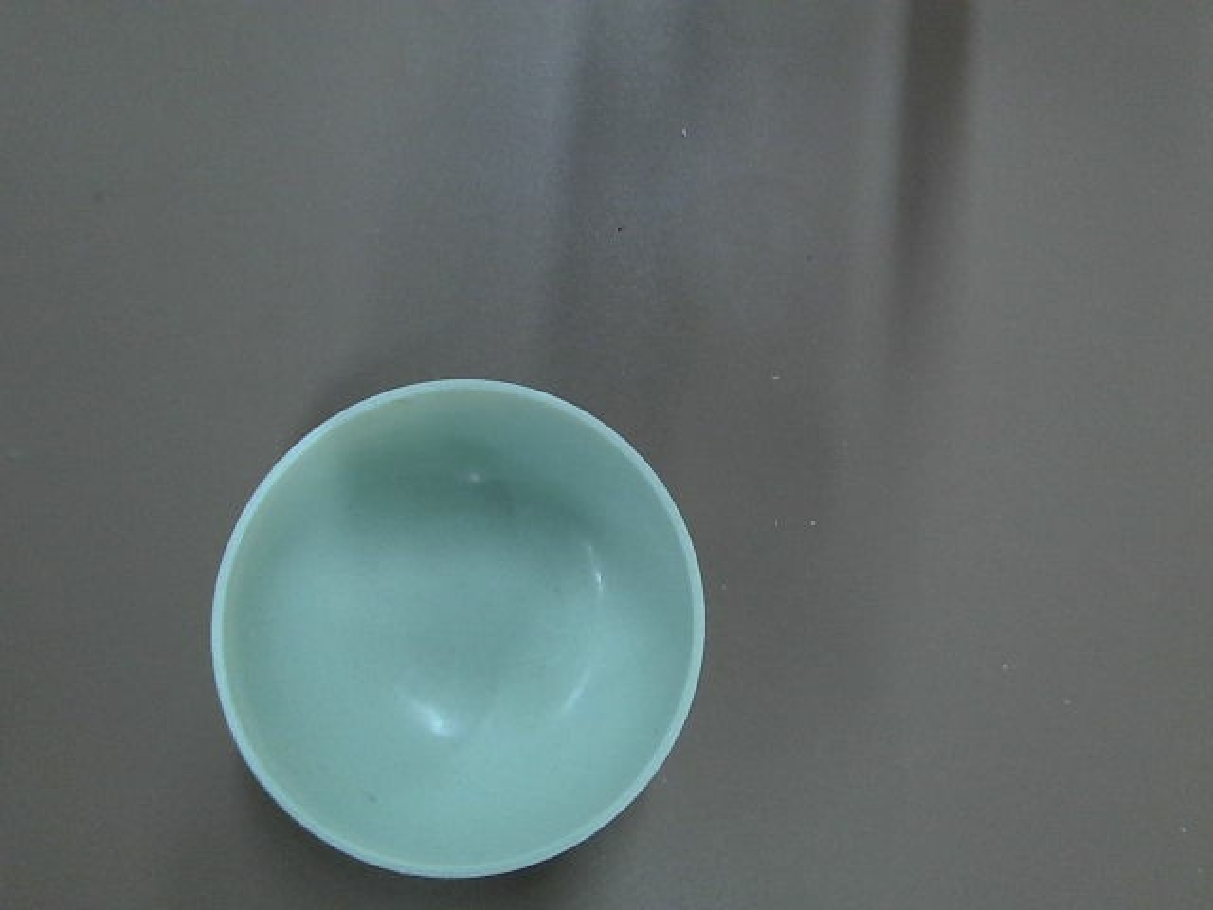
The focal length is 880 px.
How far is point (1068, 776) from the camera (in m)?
0.301
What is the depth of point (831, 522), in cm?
30.8
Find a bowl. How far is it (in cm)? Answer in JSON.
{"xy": [457, 630], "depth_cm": 29.1}
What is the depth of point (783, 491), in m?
0.308
